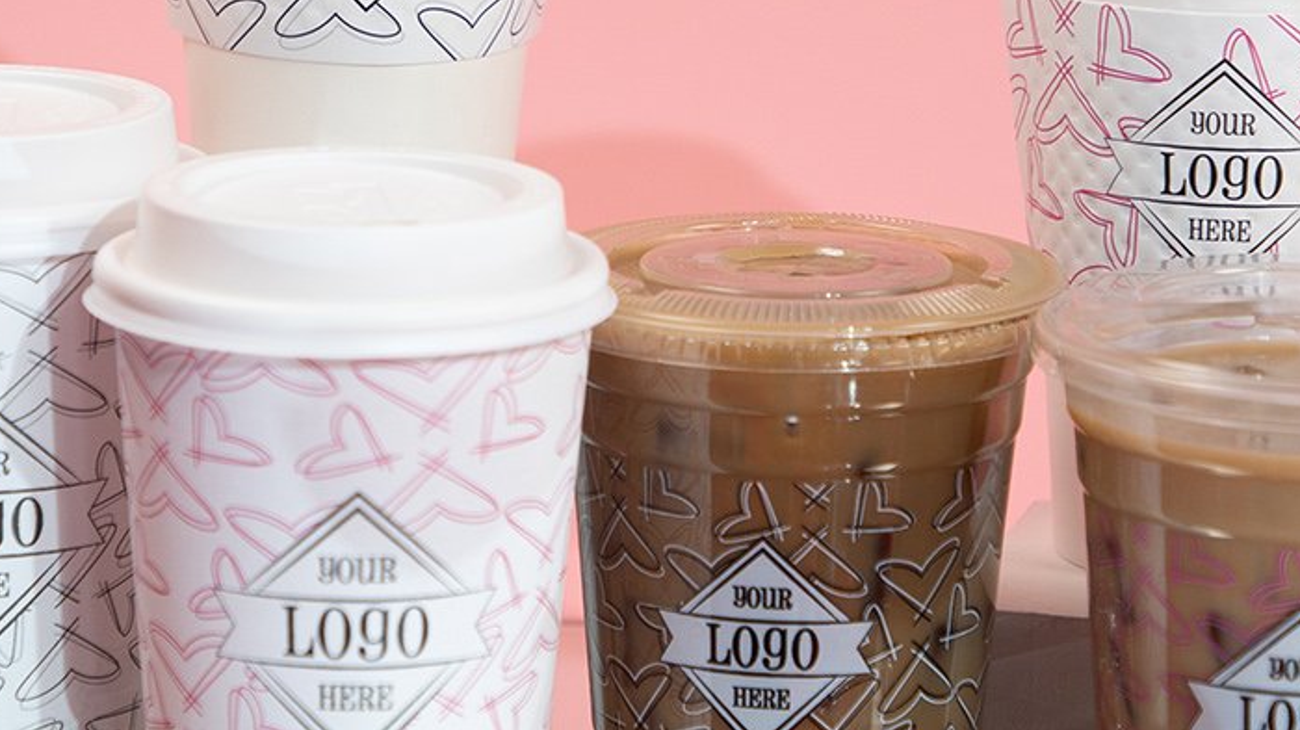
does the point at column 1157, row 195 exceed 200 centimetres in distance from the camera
no
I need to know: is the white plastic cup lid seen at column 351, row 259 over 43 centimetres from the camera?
yes
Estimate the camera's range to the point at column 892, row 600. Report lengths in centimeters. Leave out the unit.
112.1
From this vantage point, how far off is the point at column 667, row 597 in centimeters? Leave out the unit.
112.2
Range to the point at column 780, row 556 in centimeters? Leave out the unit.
111.1
